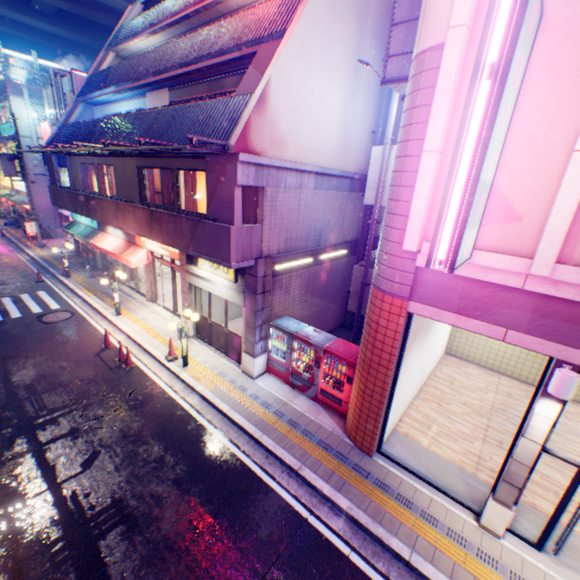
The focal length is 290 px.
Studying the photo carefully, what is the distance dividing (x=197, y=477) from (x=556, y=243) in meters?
8.57

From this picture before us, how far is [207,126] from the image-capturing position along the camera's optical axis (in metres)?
8.48

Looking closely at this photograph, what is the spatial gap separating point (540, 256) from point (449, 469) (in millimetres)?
6047

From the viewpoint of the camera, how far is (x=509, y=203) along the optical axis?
4773 millimetres

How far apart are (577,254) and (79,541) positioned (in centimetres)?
1015

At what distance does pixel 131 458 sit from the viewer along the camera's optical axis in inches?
291

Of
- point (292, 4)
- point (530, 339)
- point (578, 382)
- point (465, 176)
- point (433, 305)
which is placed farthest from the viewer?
point (578, 382)

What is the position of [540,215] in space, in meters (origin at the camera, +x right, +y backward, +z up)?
(3.94, -4.56, 1.18)

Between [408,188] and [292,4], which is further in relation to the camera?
[292,4]

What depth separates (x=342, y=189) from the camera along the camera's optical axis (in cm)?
1170

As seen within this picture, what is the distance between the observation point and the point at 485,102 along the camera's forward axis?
342cm

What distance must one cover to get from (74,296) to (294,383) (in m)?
14.1

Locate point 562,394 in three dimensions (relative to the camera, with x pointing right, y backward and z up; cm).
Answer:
(431, -459, -166)

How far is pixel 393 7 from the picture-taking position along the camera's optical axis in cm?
631

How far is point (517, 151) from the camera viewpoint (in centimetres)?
457

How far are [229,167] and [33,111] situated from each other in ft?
95.7

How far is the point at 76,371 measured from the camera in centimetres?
1038

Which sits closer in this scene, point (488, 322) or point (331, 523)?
point (488, 322)

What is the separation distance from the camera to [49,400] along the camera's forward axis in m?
9.00

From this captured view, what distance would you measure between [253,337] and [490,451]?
25.3 ft

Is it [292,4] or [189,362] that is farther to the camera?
[189,362]

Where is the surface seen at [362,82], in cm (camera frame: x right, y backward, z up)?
(268, -1077, 769)

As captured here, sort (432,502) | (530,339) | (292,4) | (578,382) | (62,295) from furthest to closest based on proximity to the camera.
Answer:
(62,295)
(578,382)
(292,4)
(432,502)
(530,339)
